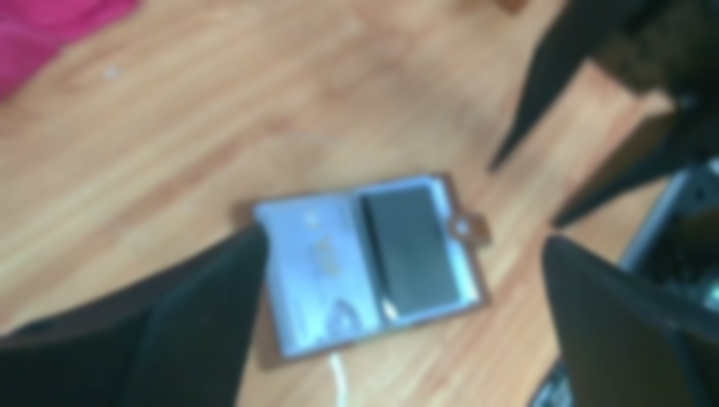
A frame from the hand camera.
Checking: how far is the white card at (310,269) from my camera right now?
The white card at (310,269) sits about 313 millimetres away.

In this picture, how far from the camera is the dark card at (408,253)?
335 millimetres from the camera.

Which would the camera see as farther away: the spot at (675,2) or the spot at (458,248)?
The spot at (458,248) is the farther one.

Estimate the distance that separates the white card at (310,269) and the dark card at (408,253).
It comes to 67 millimetres.

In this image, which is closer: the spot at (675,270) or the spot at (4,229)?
It's the spot at (4,229).

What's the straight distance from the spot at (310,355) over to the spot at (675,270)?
322 millimetres or so.

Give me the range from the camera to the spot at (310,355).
306 millimetres from the camera.

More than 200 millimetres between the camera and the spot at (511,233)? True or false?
True.

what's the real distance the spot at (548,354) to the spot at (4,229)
~352 millimetres

